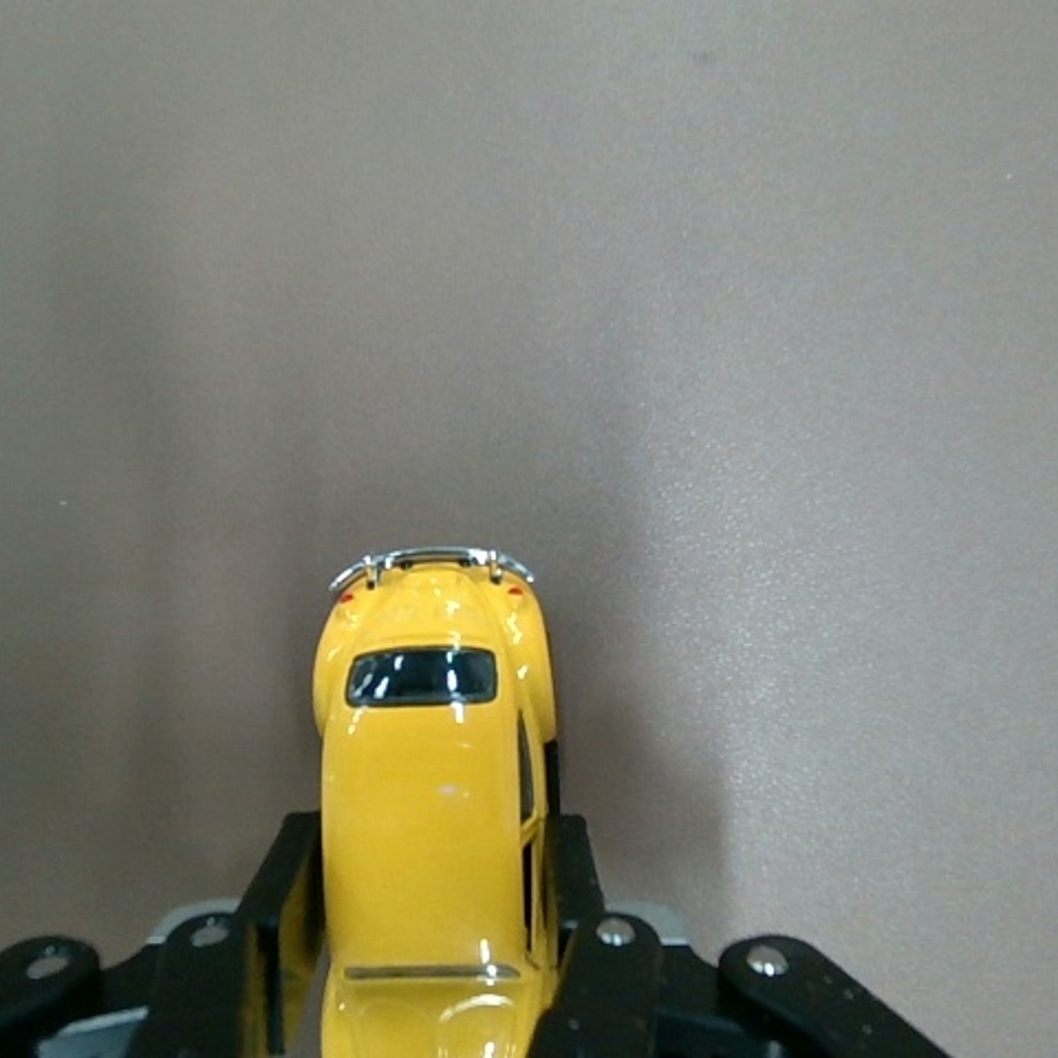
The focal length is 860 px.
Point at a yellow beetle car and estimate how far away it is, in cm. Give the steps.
Position in the image: (433, 684)
Edges: (322, 802), (552, 802)
Apparent size = 552 − 322 = 230 px
True size ≈ 3.9 cm
Distance from the camera = focal length × true size ÷ apparent size = 860 × 3.9 ÷ 230 = 14.6 cm
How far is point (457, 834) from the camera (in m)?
0.138
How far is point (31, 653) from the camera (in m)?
0.183
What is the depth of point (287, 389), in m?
0.182
